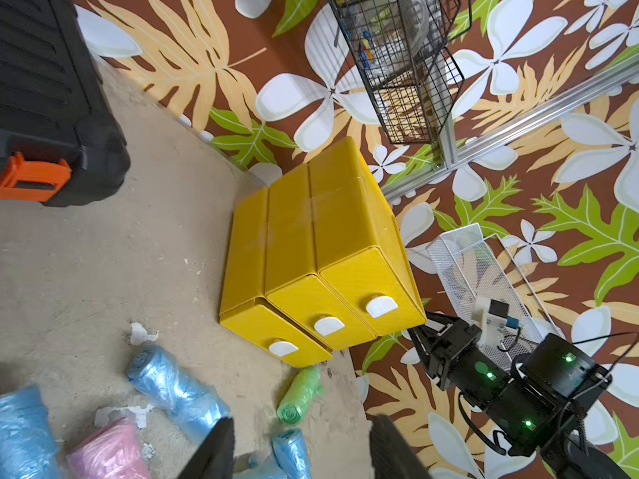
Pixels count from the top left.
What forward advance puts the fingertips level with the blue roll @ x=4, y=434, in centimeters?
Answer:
5.1cm
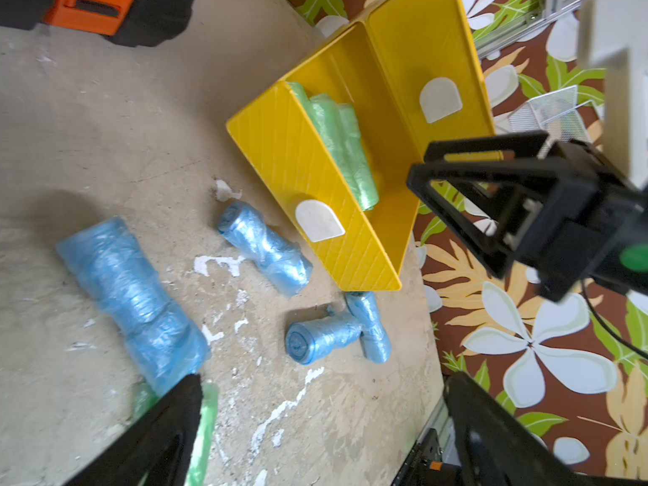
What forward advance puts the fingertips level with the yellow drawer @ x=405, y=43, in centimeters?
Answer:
24.5cm
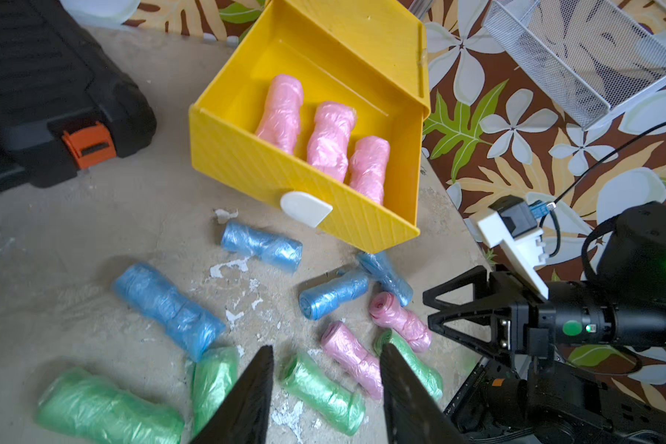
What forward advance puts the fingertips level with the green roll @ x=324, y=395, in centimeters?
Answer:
10.5cm
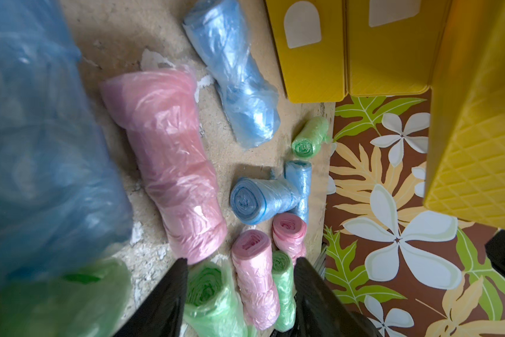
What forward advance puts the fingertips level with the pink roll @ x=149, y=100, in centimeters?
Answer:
2.5cm
